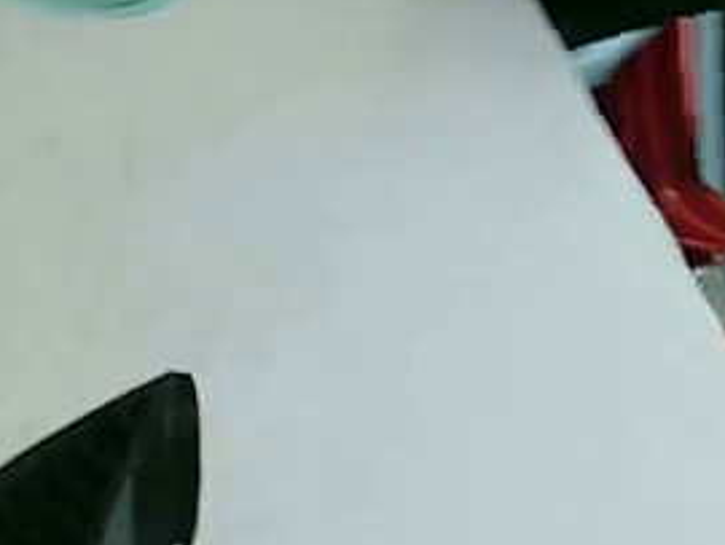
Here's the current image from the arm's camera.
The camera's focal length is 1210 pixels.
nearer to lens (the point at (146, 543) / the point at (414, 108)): the point at (146, 543)
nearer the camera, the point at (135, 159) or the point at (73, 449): the point at (73, 449)
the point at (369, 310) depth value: 42.4 centimetres
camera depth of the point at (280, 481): 38.2 centimetres
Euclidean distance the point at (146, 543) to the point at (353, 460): 28.5 centimetres
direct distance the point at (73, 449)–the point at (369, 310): 30.6 centimetres
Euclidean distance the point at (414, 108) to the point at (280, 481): 15.8 centimetres
